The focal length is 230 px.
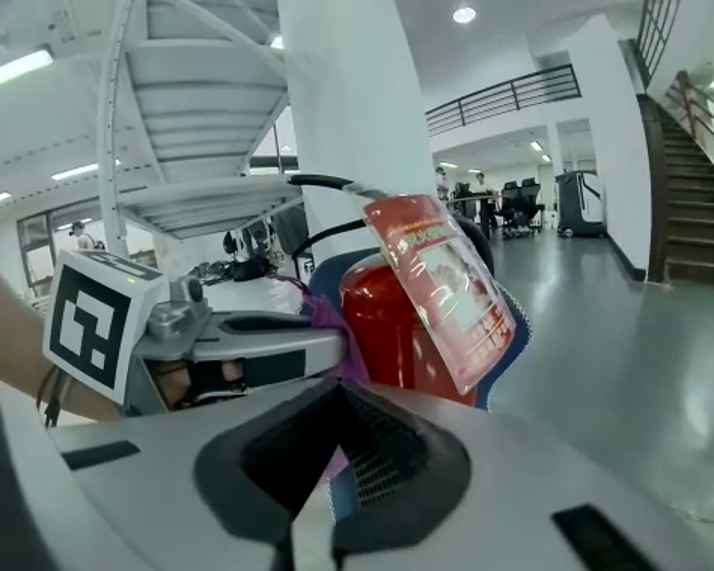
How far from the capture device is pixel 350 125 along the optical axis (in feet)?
1.16

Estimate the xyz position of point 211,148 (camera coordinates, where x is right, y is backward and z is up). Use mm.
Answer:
(-800, -983, 751)

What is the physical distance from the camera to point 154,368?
9.1 centimetres

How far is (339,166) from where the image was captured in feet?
1.30

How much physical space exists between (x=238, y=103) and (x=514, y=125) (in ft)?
17.59

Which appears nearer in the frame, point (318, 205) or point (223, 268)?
point (318, 205)

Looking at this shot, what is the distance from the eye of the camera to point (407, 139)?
0.43m

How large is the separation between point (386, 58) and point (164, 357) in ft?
2.04

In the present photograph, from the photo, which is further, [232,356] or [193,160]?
[193,160]

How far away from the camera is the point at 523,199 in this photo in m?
3.46

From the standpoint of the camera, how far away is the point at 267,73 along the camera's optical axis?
1.752 ft

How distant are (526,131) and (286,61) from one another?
5505 millimetres

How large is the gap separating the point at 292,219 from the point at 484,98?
17.553ft

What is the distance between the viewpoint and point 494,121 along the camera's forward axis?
378.7 cm

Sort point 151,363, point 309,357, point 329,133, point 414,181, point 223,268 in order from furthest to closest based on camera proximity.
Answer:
point 223,268 > point 414,181 > point 329,133 > point 309,357 > point 151,363

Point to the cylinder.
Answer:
(386,315)

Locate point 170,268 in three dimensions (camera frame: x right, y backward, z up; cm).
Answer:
(-354.0, -355.3, 26.5)

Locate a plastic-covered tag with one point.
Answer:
(446,283)

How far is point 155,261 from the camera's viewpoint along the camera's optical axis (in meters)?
3.62
